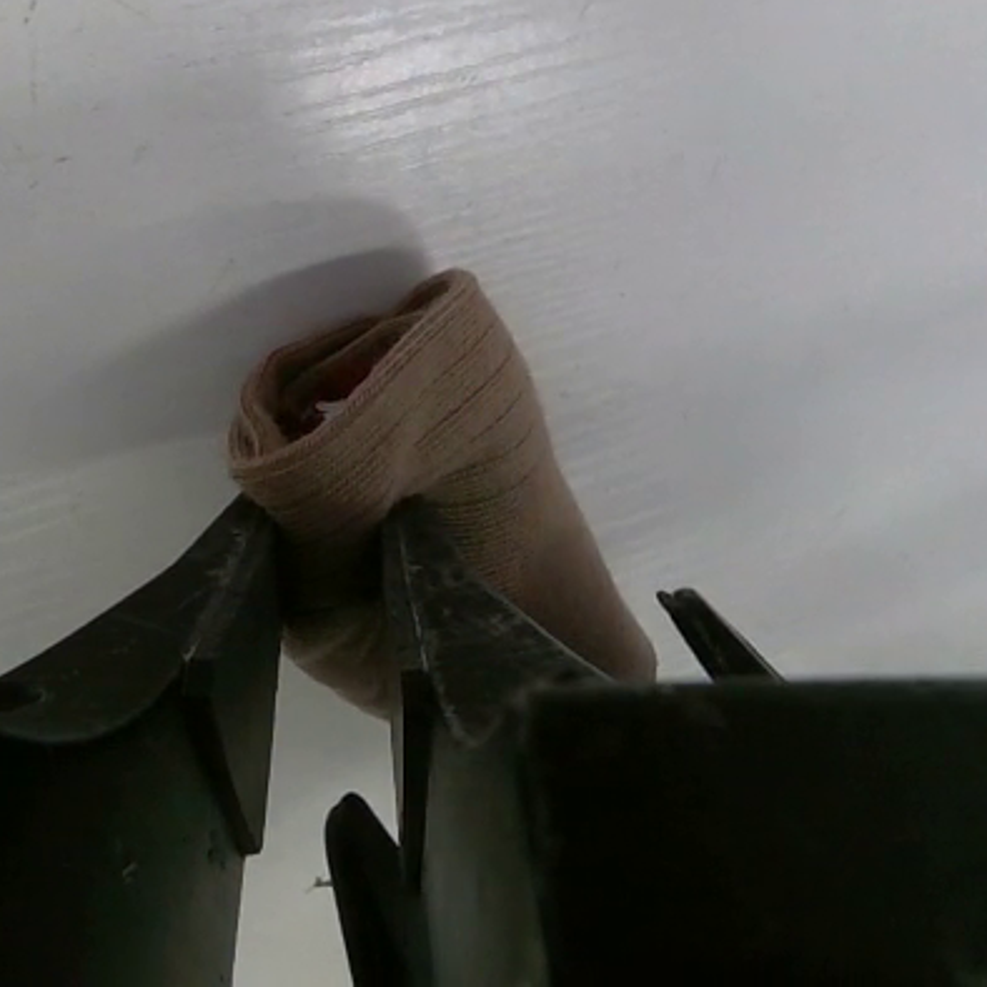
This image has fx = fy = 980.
Prompt: Distance between end-effector fingertips and the taupe-brown fabric sock at x=404, y=404 in centimetres? Roughly is fine. Answer in JSON.
Response: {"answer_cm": 2}

